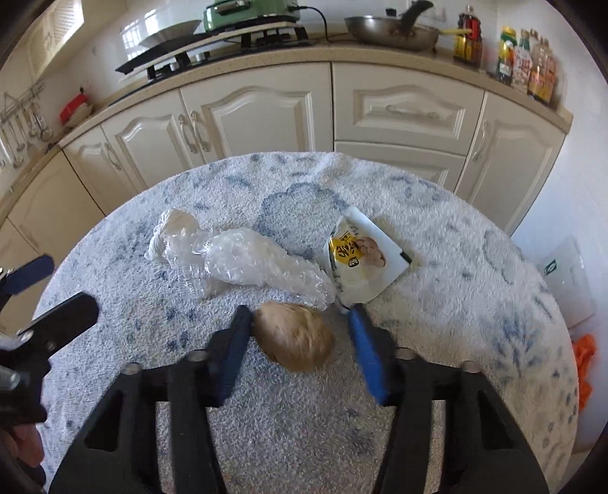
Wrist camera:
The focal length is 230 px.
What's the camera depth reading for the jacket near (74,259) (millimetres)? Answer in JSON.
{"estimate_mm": null}
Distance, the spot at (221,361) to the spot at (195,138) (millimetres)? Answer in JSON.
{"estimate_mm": 695}
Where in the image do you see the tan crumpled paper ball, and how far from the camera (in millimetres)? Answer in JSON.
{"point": [294, 336], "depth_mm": 99}
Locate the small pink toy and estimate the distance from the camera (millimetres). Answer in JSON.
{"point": null, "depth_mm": null}
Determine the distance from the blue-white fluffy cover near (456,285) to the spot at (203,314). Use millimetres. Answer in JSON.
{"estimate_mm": 161}
